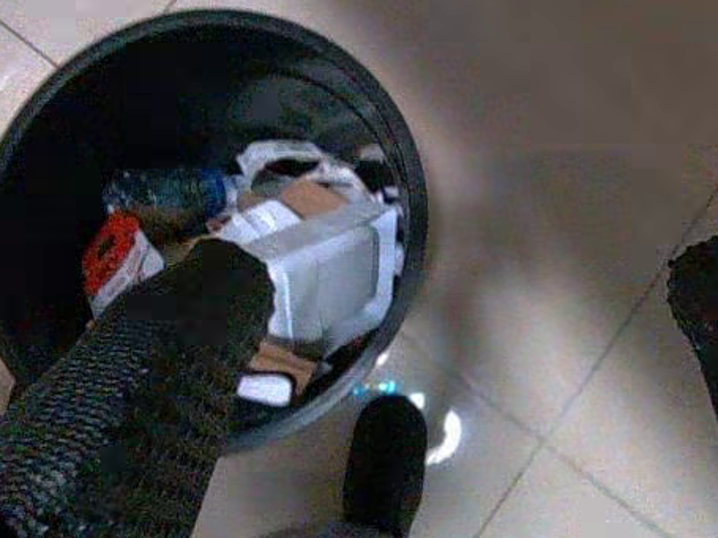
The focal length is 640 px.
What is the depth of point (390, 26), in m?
0.618
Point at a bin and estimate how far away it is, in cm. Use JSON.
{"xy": [130, 85], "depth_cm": 44.1}
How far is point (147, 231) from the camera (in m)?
0.461
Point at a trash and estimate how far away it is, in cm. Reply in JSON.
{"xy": [119, 259], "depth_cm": 42.1}
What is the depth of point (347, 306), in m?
0.444
